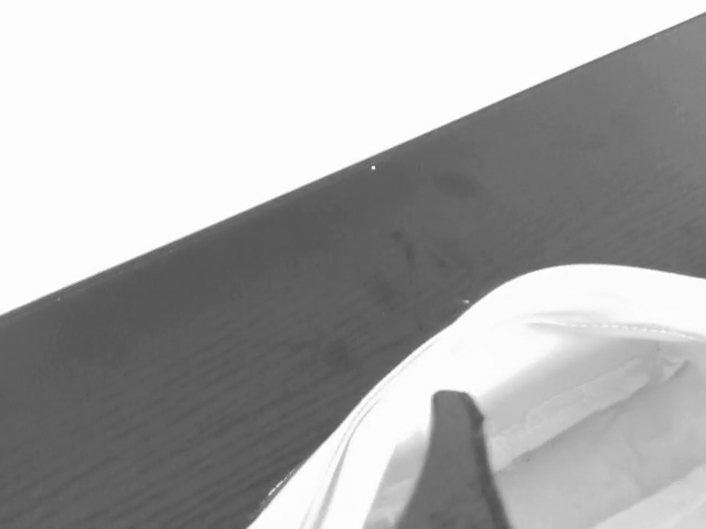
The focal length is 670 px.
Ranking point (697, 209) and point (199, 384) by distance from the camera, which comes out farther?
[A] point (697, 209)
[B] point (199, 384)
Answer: [A] point (697, 209)
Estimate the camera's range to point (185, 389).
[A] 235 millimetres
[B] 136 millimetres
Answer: [A] 235 millimetres
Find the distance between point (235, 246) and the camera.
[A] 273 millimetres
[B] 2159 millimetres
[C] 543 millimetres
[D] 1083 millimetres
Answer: [A] 273 millimetres
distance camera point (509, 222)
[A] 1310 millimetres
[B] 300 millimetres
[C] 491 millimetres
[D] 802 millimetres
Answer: [B] 300 millimetres
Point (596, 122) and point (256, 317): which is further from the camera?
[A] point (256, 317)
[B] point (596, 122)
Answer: [B] point (596, 122)
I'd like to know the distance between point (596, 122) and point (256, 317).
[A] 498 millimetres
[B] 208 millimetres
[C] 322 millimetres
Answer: [B] 208 millimetres
